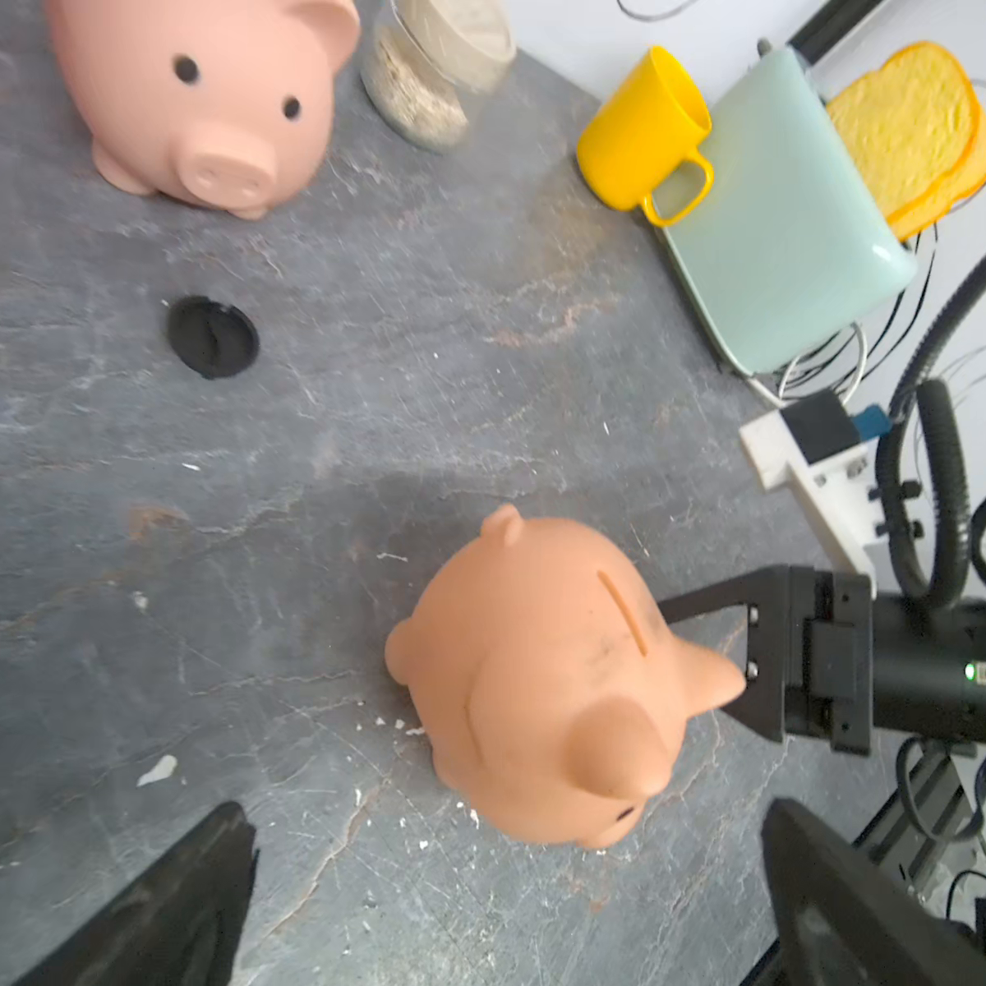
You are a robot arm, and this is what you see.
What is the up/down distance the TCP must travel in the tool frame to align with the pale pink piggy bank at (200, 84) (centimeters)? 12.3cm up
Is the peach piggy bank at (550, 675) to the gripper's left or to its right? right
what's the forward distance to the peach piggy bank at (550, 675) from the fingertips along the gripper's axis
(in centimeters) 5.9cm
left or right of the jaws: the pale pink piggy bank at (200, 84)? left
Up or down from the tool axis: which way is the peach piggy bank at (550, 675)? down
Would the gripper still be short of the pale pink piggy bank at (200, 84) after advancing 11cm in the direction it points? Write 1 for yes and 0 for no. 1
